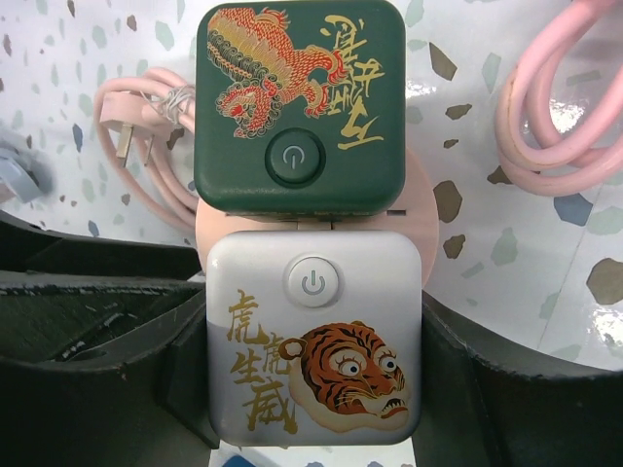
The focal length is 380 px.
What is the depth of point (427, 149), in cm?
17.5
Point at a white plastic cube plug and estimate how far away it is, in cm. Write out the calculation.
Pixel: (313, 292)
Endpoints: (313, 231), (313, 445)
Size in the image = 445 - 231 = 214 px
Real size: about 5.5 cm
Depth = focal length * real size / size in the image = 380 * 5.5 / 214 = 9.8 cm
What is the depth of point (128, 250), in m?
0.193
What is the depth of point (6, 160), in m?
0.314
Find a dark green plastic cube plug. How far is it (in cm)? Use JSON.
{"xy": [300, 107], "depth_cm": 9.7}
